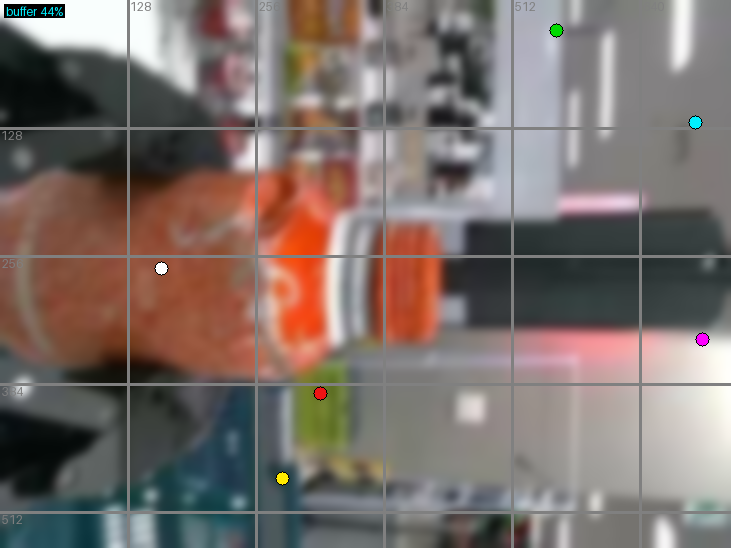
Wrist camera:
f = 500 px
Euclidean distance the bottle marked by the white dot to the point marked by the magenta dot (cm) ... 229
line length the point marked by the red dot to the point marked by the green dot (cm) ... 151
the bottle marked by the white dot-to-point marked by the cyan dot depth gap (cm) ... 328
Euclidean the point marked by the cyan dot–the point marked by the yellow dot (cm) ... 407
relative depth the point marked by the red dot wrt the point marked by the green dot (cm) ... 56
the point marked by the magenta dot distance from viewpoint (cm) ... 191
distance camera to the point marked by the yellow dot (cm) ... 50
